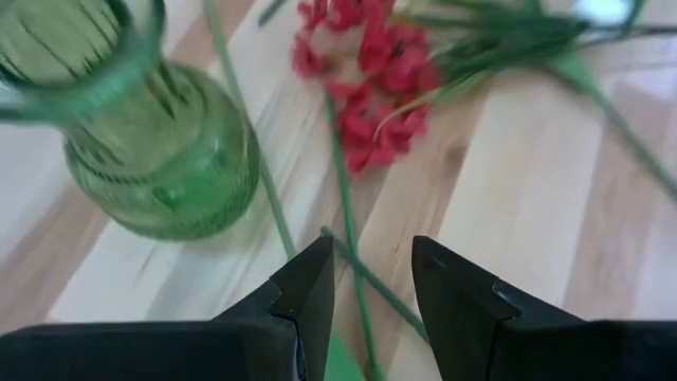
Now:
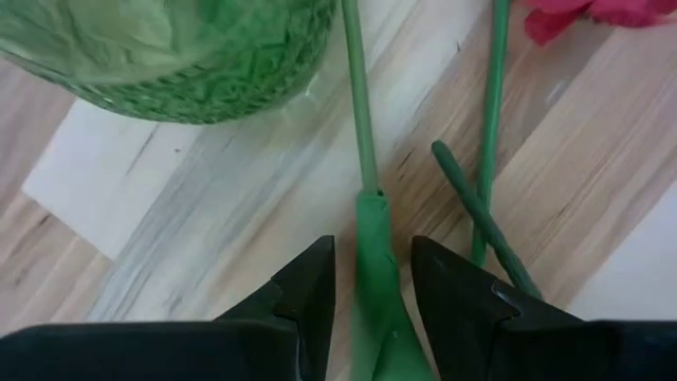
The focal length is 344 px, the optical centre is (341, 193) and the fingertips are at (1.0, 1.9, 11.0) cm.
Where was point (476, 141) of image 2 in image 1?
[343, 224]
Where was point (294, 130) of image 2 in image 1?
[241, 239]
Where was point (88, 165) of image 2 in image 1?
[104, 282]
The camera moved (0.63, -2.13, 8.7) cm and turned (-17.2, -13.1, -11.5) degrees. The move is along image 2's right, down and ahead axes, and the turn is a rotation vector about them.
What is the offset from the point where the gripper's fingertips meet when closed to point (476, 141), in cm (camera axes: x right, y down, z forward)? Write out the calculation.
Same point in image 1: (343, 224)
Lens distortion: small
Without the rotation = (343, 224) rotated by (17.2, 13.1, 11.5) degrees = (428, 127)
Shift in x = 428 − 476 = -48 px
Pixels from centre = 428 − 341 = 87 px
Depth = (focal length × move right − pixels from centre × move ahead) / shift = (344 × 0.63 − 87 × 8.7) / (-48) = (216.72 − 756.9) / (-48) = -540.18 / (-48) = 11.3 cm
Right of the camera = (x − centre x) × depth / focal length = (476 − 341) × 11.3 / 344 = 4.4 cm
Down from the camera = (y − centre y) × depth / focal length = (141 − 193) × 11.3 / 344 = -1.7 cm
Offset = (right, down, depth) − fingertips = (4.4, -1.7, 11.3) − (1.0, 1.9, 11.0) = (3.4, -3.6, 0.3) cm
Is that point where the fingertips would close? no
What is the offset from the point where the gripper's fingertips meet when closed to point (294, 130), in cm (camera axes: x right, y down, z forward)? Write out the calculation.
Same point in image 1: (241, 239)
Lens distortion: small
Without the rotation = (241, 239) rotated by (17.2, 13.1, 11.5) degrees = (325, 123)
Shift in x = 325 − 294 = 31 px
Pixels from centre = 325 − 341 = -16 px
Depth = (focal length × move right − pixels from centre × move ahead) / shift = (344 × 0.63 − (-16) × 8.7) / 31 = (216.72 − (-139.2)) / 31 = 355.92 / 31 = 11.5 cm
Right of the camera = (x − centre x) × depth / focal length = (294 − 341) × 11.5 / 344 = -1.6 cm
Down from the camera = (y − centre y) × depth / focal length = (130 − 193) × 11.5 / 344 = -2.1 cm
Offset = (right, down, depth) − fingertips = (-1.6, -2.1, 11.5) − (1.0, 1.9, 11.0) = (-2.6, -4.0, 0.5) cm
Is that point where the fingertips would close? no
